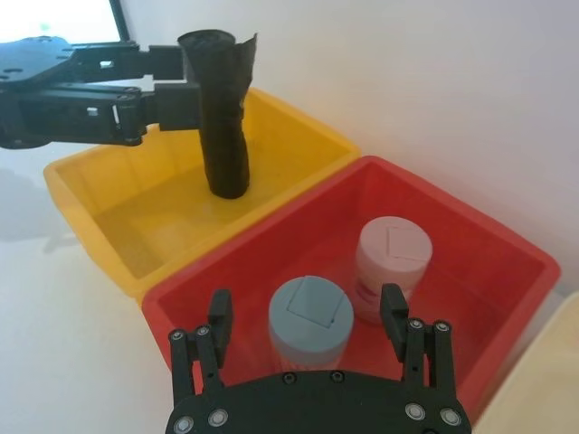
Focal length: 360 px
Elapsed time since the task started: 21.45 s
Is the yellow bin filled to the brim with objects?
No, the yellow bin is mostly empty.
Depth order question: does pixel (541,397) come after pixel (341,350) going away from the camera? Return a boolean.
True
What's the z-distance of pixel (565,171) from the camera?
246 mm.
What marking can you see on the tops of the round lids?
Each lid has a square-like outline marked on its top.
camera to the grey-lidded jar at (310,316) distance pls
190 mm.
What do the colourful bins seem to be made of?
They seem to be made of plastic.
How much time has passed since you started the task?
21.45 s have passed since the task started.
